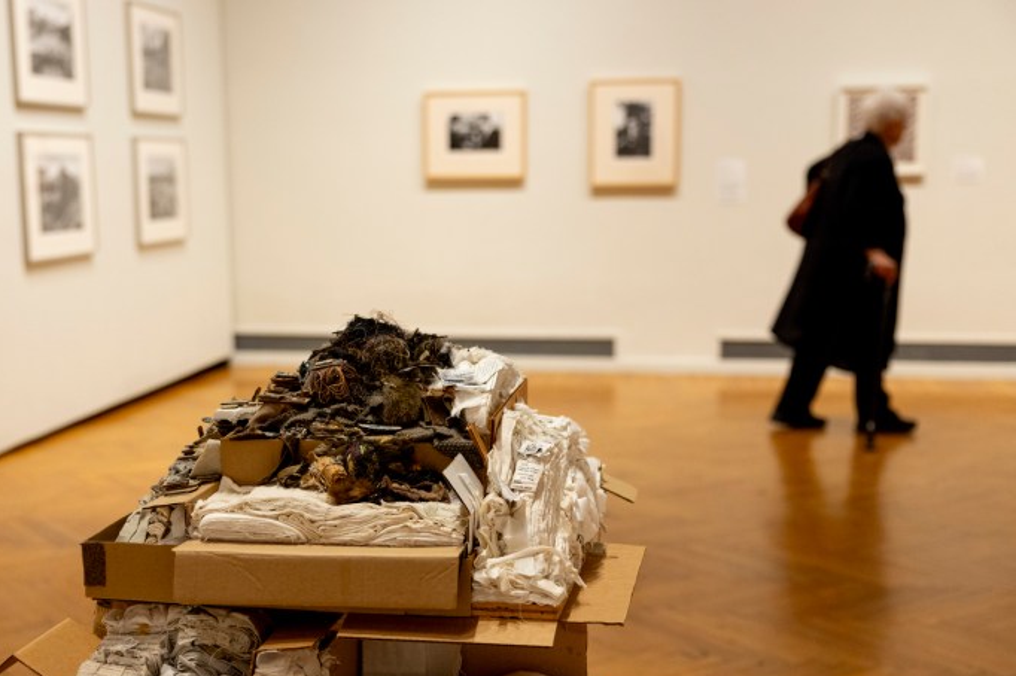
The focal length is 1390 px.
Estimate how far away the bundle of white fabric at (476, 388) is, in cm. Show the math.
Edges: (494, 352), (457, 417)
Real size ≈ 17.2 cm
Size in pixels = √((494 − 457)² + (417 − 352)²) = 75 px
Distance = focal length × real size / size in pixels = 1390 × 17.2 / 75 = 318.8 cm
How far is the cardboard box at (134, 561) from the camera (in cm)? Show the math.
Edges: (81, 555), (174, 555)
Real size ≈ 19.5 cm
Size in pixels = 174 − 81 = 93 px
Distance = focal length × real size / size in pixels = 1390 × 19.5 / 93 = 291.5 cm
